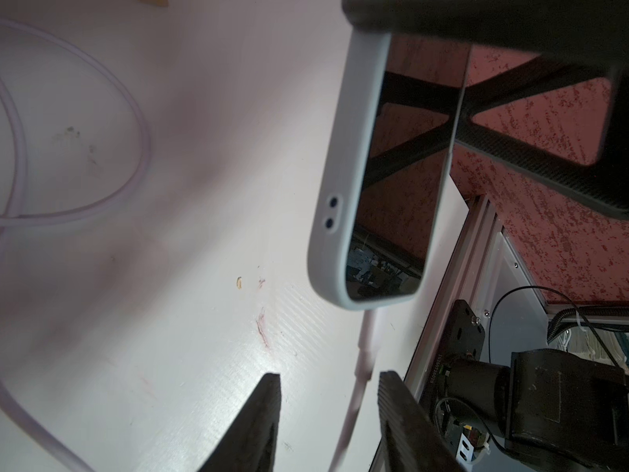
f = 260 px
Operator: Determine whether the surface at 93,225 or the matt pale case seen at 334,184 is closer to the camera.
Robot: matt pale case seen at 334,184
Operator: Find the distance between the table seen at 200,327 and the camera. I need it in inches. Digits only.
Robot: 7.3
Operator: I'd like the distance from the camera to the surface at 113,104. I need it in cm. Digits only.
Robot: 18.0
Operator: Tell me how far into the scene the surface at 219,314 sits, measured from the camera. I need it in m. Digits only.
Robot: 0.192
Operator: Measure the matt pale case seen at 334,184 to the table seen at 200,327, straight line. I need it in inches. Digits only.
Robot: 6.4
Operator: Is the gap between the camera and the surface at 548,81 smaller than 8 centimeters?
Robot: no
